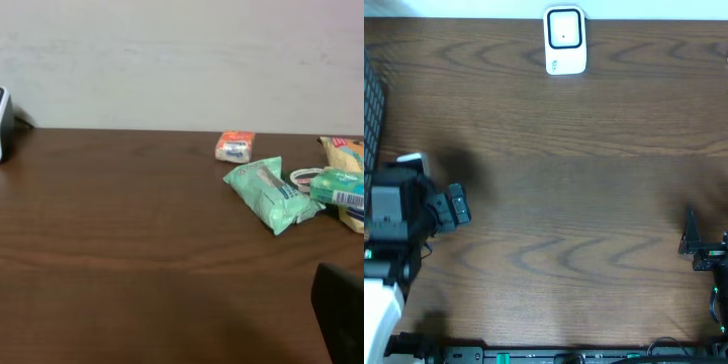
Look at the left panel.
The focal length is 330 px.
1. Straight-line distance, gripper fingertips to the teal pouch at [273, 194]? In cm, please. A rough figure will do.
About 32 cm.
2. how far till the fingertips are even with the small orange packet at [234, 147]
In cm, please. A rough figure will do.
Around 41 cm to go.
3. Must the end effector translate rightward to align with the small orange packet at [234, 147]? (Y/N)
Y
